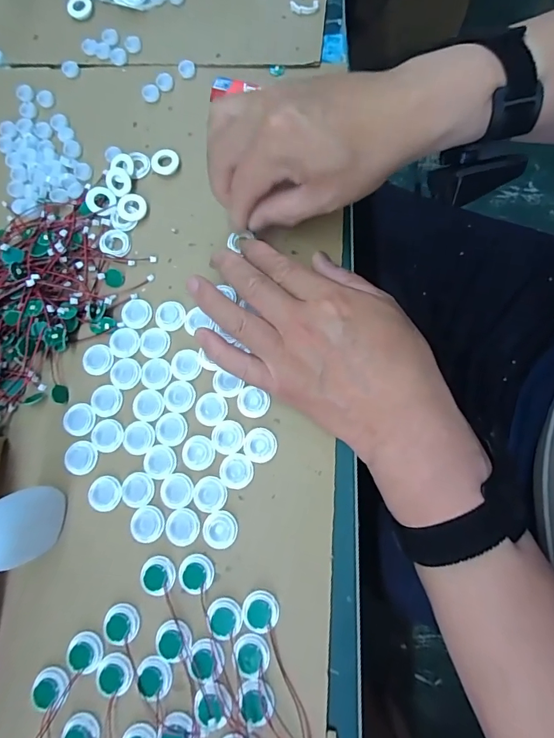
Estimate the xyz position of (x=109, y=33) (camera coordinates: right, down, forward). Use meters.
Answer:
(-0.152, -0.305, 0.360)

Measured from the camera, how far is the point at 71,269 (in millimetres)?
330

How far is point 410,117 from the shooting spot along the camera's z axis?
239 millimetres

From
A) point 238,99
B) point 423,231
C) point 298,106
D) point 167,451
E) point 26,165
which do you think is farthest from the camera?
point 423,231

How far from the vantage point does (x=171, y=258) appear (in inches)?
13.22

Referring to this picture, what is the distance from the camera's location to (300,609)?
29.1 cm

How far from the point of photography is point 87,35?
1.212 ft

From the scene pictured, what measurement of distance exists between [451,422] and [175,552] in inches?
7.80

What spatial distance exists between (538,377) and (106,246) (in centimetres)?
39.9

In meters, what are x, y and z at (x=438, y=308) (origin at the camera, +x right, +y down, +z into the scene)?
(0.178, -0.069, 0.464)

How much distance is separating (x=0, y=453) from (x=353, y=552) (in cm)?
25.3

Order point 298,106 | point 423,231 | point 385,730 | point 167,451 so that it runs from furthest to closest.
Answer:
1. point 385,730
2. point 423,231
3. point 167,451
4. point 298,106

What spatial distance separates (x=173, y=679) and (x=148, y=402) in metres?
0.172

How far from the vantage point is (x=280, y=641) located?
28.9cm

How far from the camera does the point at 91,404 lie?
0.322 m

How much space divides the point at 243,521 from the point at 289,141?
24.4cm

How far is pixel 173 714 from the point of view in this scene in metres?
0.288

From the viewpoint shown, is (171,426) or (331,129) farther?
(171,426)

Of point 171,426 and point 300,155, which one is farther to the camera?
point 171,426

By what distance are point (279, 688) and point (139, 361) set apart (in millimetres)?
227

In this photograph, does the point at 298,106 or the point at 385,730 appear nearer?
the point at 298,106

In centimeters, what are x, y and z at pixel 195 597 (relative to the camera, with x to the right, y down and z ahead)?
(-5.2, 14.4, 29.6)

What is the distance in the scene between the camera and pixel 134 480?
0.312 m
